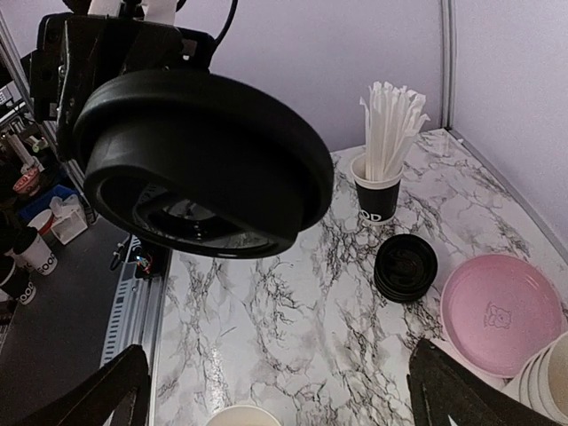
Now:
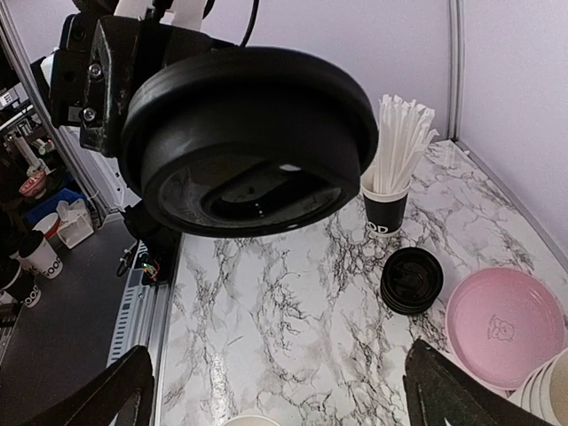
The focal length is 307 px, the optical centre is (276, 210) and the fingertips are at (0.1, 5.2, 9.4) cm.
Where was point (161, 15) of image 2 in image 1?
[133, 9]
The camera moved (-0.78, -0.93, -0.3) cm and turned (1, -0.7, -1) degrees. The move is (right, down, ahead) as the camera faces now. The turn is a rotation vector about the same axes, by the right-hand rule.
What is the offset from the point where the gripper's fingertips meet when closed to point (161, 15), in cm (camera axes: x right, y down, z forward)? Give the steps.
In image 1: (133, 9)
Lens distortion: too large to triangulate
Depth by eye ~ 13.3 cm
Right of the camera ~ -6.2 cm
Down from the camera ~ -10.5 cm
Offset = (right, down, depth) - fingertips = (-6.2, -10.5, 13.3) - (0.1, 5.2, 9.4) = (-6.3, -15.7, 3.9) cm
Is that point where the fingertips would close? no
